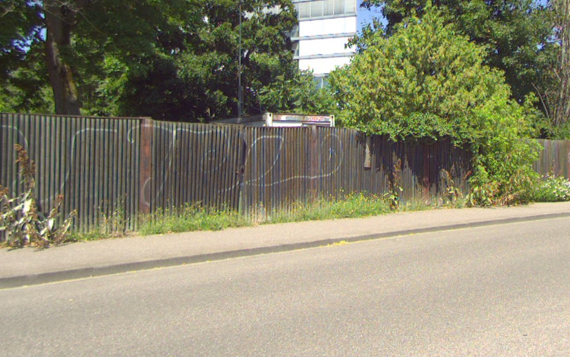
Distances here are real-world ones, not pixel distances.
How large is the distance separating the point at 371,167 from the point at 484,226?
342 cm

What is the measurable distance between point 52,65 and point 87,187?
32.2 feet

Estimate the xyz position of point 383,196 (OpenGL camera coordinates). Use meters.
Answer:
(2.59, -0.44, -13.37)

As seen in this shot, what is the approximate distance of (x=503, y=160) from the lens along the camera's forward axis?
49.5 ft

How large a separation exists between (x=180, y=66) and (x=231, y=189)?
61.4 feet

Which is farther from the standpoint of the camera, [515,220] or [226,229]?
[515,220]

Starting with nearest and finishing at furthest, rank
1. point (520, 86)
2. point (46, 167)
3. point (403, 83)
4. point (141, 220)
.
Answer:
point (46, 167) → point (141, 220) → point (403, 83) → point (520, 86)

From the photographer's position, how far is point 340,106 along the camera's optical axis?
2127 centimetres

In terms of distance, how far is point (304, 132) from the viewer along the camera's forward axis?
1177cm

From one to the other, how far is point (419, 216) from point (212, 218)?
4.68 metres

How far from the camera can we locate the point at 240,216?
416 inches

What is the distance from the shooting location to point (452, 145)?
49.1ft

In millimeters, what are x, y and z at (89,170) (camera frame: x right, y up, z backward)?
(-3448, 152, -9206)

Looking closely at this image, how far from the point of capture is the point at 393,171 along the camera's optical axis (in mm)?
13229

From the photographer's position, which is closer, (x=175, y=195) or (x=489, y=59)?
(x=175, y=195)

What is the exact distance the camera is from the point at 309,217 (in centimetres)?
1092

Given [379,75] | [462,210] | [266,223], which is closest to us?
[266,223]

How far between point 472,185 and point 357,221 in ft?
17.5

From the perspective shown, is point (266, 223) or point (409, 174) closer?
point (266, 223)

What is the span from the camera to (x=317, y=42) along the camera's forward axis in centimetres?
7835

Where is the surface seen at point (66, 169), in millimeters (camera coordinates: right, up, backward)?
(-3795, 153, -9084)

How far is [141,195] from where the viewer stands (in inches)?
385

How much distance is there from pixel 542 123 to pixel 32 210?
718 inches
